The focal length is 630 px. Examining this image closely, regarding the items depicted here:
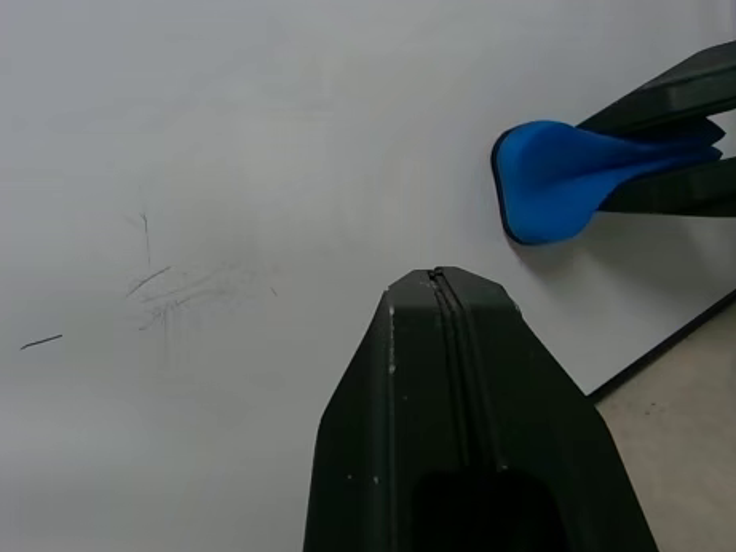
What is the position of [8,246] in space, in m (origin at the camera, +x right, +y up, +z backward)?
(-0.062, 0.005, -0.108)

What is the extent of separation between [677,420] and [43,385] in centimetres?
18.5

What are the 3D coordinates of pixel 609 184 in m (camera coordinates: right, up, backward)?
(0.063, 0.024, -0.162)

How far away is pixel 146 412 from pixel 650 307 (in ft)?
0.556

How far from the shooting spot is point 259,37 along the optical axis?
12.6 centimetres

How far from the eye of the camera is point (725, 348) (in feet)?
0.759

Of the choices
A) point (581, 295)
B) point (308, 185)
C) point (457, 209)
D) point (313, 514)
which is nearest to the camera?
point (313, 514)

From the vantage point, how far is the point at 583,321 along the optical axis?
19.5 centimetres

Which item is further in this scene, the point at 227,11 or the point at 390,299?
the point at 227,11

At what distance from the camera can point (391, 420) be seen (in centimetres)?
6.4

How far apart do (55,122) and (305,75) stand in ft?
0.166

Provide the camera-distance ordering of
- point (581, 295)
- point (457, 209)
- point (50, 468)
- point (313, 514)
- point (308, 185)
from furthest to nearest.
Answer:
1. point (581, 295)
2. point (457, 209)
3. point (308, 185)
4. point (50, 468)
5. point (313, 514)

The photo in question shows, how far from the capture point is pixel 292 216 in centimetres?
13.5

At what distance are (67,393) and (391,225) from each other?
3.01 inches

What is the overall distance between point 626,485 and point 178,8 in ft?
0.359

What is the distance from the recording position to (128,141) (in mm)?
116

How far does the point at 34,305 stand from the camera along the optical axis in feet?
0.365

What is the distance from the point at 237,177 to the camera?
12.7 cm

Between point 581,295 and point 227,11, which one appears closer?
point 227,11

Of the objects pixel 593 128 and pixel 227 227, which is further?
pixel 593 128

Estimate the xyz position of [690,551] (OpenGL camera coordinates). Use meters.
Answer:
(0.084, -0.072, -0.167)

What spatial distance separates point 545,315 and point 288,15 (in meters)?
0.109

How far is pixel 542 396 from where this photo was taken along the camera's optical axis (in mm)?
68
